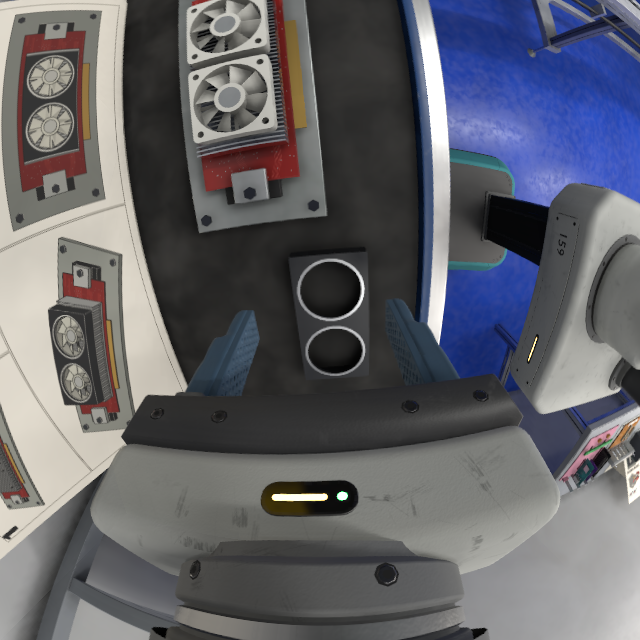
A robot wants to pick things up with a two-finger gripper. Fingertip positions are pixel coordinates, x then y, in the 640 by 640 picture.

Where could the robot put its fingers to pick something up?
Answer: [[285, 320], [379, 312]]

